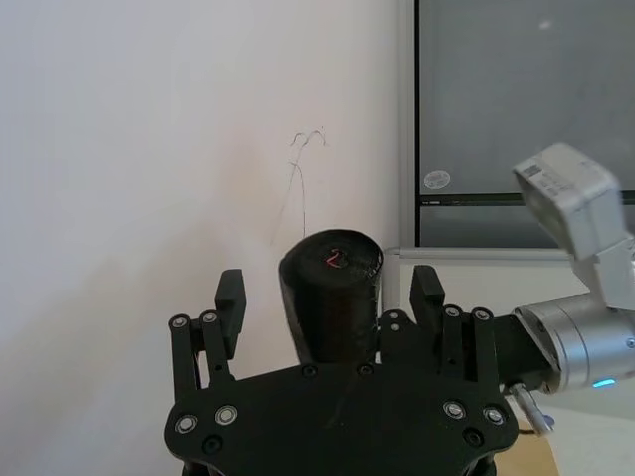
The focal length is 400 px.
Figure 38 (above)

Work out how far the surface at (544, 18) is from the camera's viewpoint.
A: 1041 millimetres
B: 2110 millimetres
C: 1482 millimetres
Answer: A
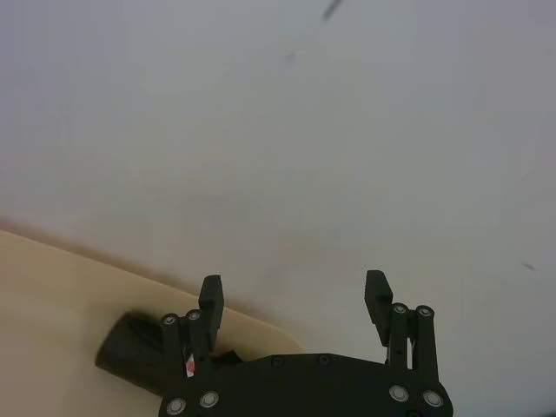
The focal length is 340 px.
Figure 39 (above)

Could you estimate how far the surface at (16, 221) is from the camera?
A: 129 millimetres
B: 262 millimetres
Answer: B
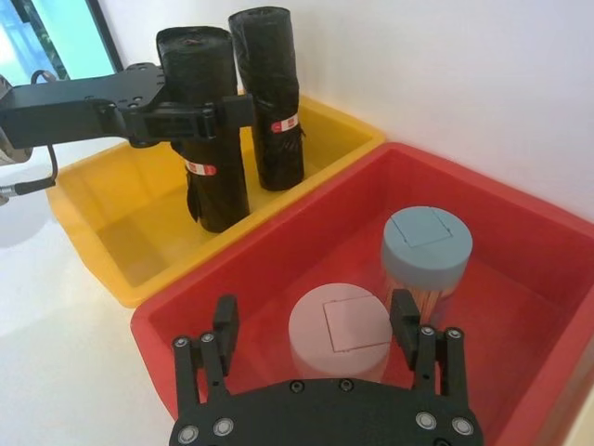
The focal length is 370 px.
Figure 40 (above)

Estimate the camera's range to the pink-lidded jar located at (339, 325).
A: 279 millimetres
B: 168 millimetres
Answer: B
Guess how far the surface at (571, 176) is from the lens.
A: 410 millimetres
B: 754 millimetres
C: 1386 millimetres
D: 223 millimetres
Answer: D
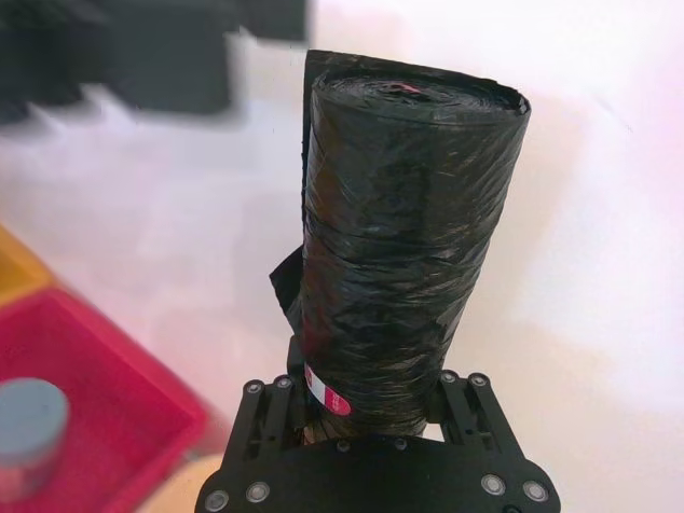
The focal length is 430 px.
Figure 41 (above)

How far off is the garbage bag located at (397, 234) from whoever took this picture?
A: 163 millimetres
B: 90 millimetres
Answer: B
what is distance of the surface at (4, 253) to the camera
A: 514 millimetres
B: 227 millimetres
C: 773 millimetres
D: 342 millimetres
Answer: D
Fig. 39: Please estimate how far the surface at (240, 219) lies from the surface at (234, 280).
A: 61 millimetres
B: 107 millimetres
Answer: A
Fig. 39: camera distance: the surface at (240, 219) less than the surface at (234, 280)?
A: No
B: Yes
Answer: B
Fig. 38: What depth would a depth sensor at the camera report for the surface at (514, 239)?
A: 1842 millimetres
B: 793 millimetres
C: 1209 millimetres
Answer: C
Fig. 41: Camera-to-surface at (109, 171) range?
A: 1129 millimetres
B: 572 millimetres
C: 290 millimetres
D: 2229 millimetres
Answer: C
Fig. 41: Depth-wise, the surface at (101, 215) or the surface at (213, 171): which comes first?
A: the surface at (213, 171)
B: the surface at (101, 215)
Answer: A
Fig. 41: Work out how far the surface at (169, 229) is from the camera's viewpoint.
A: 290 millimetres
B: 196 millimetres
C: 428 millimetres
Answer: A
